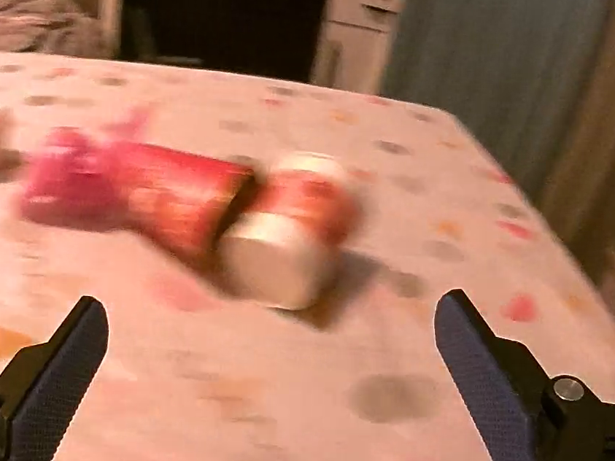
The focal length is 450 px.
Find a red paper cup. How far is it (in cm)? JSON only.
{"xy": [182, 199], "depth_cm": 25.0}
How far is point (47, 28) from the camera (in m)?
1.16
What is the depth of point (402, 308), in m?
0.27
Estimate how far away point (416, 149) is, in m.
0.49
